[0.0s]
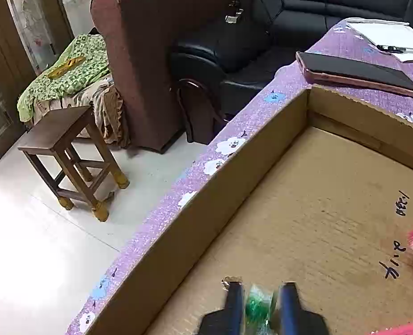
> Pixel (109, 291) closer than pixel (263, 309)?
no
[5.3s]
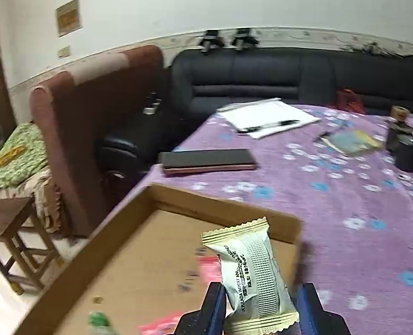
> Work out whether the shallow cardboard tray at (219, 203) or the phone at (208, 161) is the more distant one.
the phone
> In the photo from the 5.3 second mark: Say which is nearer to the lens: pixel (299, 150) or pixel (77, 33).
pixel (299, 150)
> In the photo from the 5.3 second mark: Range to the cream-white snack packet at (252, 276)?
0.108 meters
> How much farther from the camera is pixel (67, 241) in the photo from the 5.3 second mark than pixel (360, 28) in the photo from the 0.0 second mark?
1.081 meters
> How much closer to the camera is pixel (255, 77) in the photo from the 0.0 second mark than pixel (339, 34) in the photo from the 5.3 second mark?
0.332 meters
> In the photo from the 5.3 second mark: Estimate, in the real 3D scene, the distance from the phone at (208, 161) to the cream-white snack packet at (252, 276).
0.360 meters
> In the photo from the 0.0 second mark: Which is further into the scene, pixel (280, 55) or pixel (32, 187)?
pixel (32, 187)
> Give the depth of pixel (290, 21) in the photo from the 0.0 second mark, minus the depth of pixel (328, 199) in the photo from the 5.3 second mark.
0.870 meters
